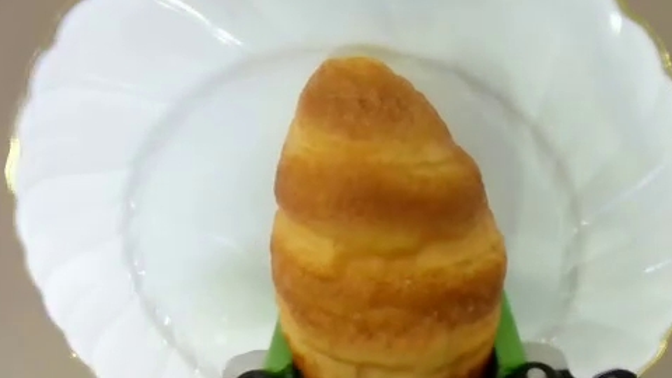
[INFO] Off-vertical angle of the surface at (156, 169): 86°
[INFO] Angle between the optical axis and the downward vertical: 28°
